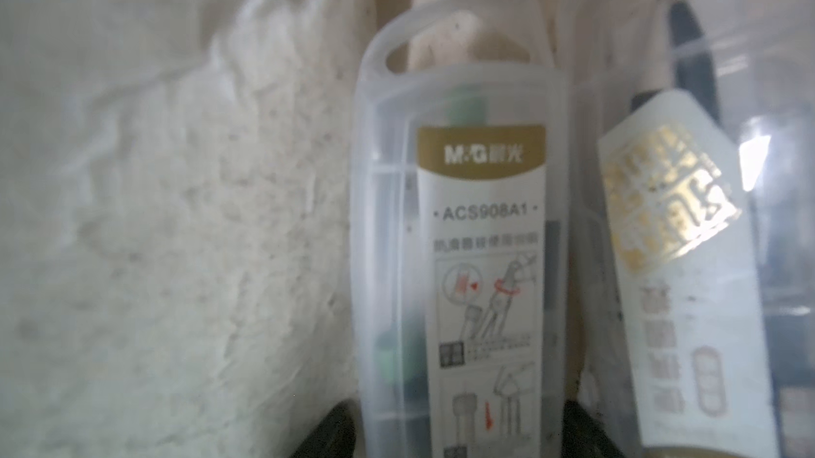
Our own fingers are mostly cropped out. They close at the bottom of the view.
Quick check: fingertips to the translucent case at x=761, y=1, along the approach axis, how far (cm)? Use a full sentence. Measured along the approach axis, the fingertips are short of the translucent case at x=761, y=1 by 1.8 cm.
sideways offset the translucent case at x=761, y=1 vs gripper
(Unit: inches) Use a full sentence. The left/right displacement of the translucent case at x=761, y=1 relative to the tool tip is 2.4 in to the right.
